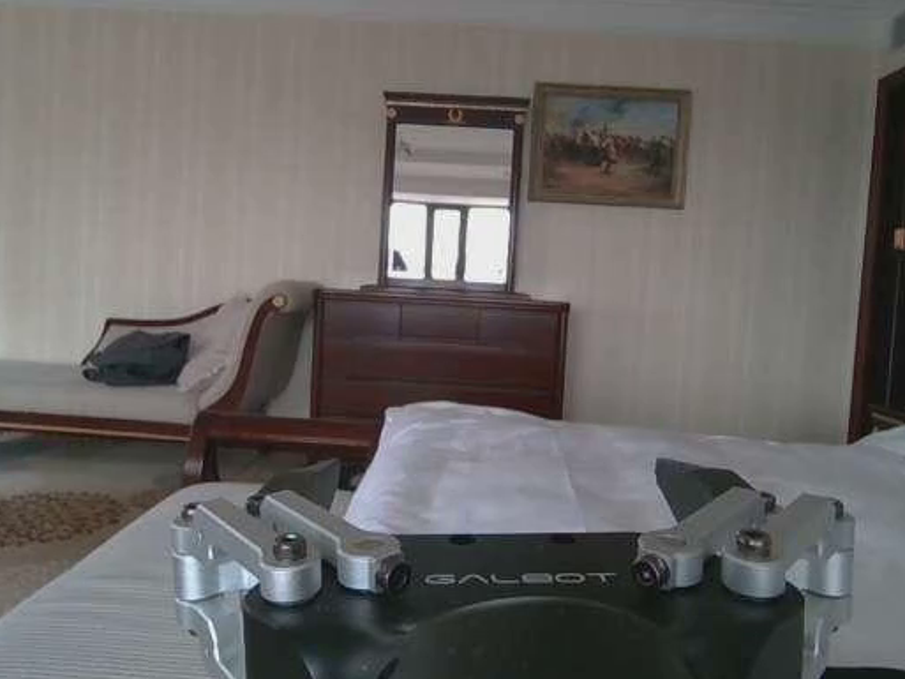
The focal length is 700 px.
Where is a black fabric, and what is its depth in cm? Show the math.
Position in the image: (138, 358)
Opposite edges: (87, 358), (186, 358)
Size in pixels = 186 - 87 = 99 px
True size ≈ 48.1 cm
Depth = focal length * true size / size in pixels = 700 * 48.1 / 99 = 340.1 cm
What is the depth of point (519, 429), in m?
1.496
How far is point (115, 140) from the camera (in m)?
3.655
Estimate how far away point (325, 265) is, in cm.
366.2
